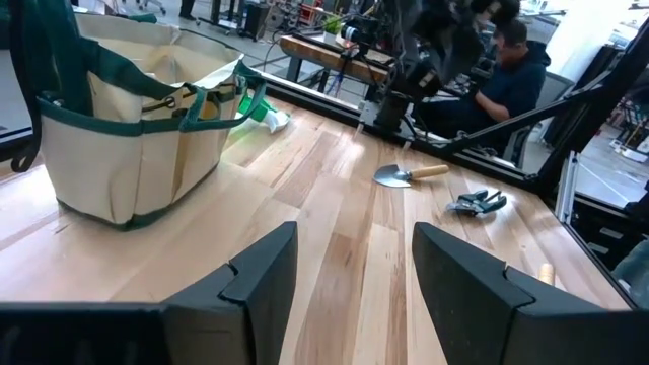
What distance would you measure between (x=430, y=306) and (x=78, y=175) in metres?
0.27

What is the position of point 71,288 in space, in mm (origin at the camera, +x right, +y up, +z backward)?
(-182, -73, -232)

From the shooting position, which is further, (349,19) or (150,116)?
(349,19)

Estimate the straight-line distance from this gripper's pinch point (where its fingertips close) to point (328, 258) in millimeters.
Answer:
242

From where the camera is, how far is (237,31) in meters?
4.83

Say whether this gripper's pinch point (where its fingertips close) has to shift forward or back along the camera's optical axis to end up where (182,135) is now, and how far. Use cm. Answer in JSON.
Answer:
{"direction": "forward", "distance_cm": 16.8}

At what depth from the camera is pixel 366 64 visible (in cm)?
171.2

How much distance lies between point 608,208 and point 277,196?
0.79 meters

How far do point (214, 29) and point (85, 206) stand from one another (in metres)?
5.28

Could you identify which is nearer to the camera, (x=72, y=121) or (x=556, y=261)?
(x=72, y=121)

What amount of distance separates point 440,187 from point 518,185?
0.27 meters

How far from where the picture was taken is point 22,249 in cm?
24.6

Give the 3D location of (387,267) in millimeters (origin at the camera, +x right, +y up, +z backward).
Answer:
(67, -89, -360)

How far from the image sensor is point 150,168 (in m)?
0.26

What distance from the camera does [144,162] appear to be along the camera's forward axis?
0.833 feet

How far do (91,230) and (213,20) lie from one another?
211.48 inches

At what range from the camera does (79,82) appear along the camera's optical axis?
222 mm

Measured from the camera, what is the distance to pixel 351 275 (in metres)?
0.33

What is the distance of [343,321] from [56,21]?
0.29 meters

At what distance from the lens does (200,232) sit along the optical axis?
320 mm

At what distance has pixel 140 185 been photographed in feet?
0.87

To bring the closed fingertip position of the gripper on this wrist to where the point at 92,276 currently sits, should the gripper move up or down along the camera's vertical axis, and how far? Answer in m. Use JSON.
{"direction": "down", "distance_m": 0.049}

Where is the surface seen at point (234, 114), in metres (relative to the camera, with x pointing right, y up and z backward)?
(-0.100, 0.078, -0.357)

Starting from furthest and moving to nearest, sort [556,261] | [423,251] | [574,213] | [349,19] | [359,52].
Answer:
[359,52], [349,19], [574,213], [556,261], [423,251]

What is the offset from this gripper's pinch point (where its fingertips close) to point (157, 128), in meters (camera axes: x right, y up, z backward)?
(-0.138, 0.062, -0.137)

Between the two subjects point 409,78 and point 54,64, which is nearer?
point 54,64

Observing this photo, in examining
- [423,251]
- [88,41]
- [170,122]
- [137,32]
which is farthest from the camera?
[137,32]
